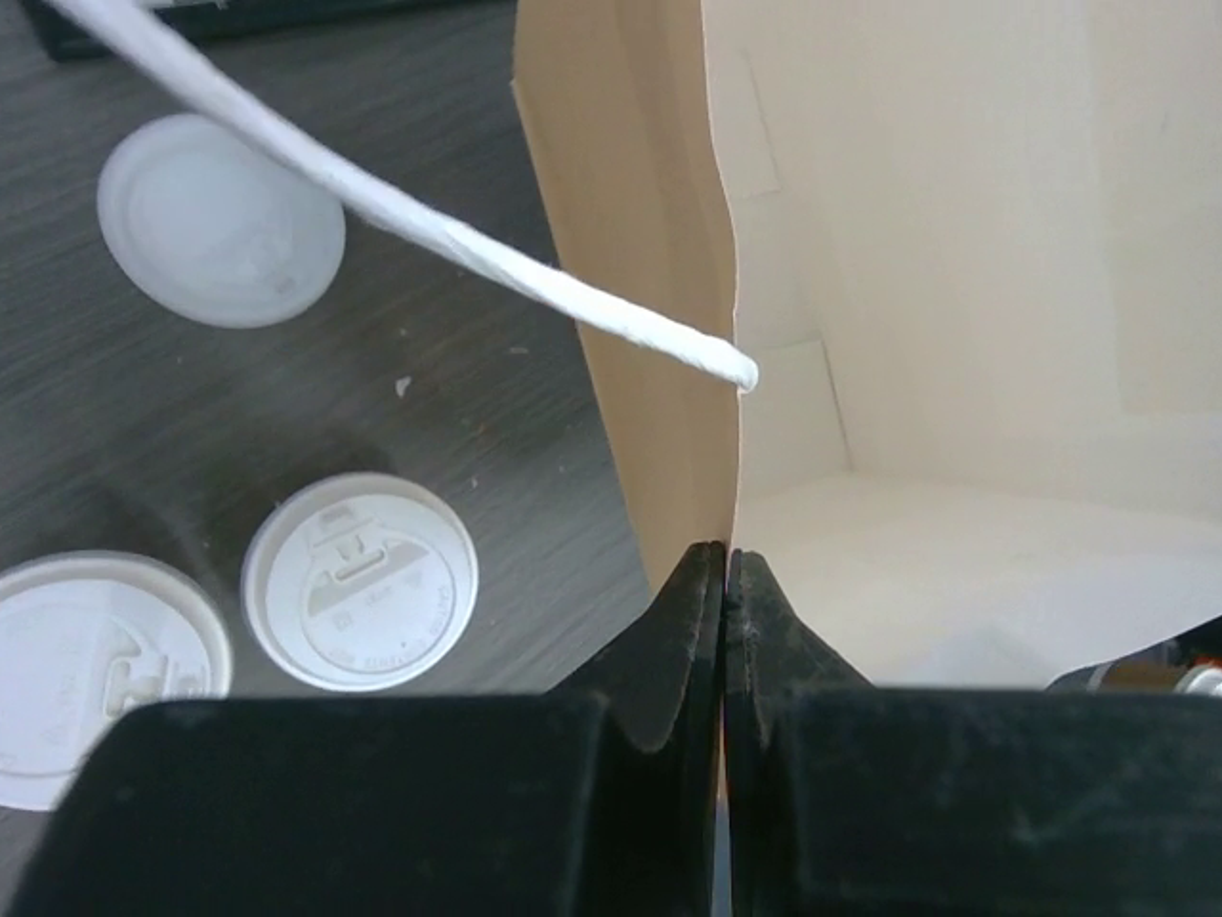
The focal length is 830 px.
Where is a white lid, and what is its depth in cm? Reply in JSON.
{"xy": [220, 228], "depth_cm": 35.6}
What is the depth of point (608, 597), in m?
0.494
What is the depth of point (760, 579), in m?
0.124
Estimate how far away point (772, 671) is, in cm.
8.7
